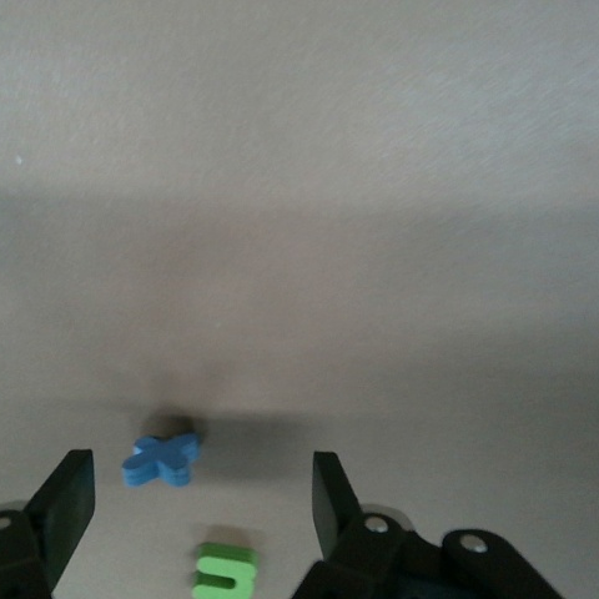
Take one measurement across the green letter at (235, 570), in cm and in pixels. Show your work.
True size ≈ 2.5 cm
Endpoints: (196, 570), (257, 570)
Apparent size = 257 - 196 = 61 px
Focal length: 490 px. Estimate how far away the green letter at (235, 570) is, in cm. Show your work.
Distance from the camera = focal length × true size / apparent size = 490 × 2.5 / 61 = 20.1 cm
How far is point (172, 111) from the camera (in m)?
0.155
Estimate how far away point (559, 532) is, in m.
0.189
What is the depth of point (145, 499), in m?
0.194
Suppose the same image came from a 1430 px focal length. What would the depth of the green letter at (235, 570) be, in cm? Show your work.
Distance from the camera = focal length × true size / apparent size = 1430 × 2.5 / 61 = 58.6 cm
